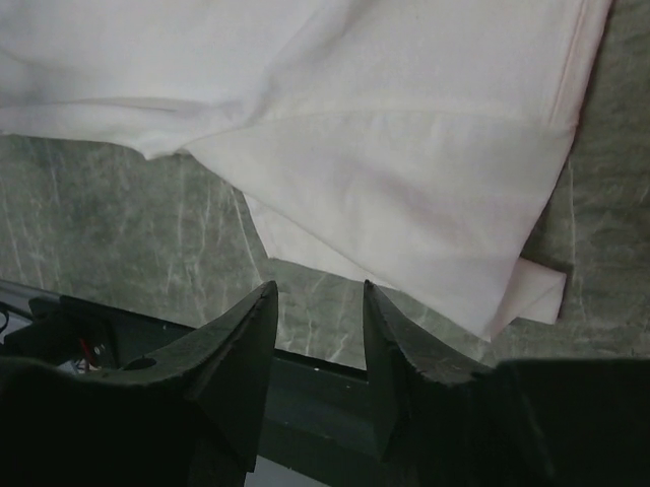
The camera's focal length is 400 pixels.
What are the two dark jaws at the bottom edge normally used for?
They are used to grasp and hold objects.
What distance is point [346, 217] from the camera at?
0.23 meters
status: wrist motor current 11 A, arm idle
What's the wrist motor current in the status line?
The wrist motor current is 11 A.
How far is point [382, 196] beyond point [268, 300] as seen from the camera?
0.09 meters
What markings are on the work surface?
It has thin, pale streaks that look like scratches or veins.
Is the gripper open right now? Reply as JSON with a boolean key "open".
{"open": true}
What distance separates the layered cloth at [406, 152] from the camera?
0.20 meters
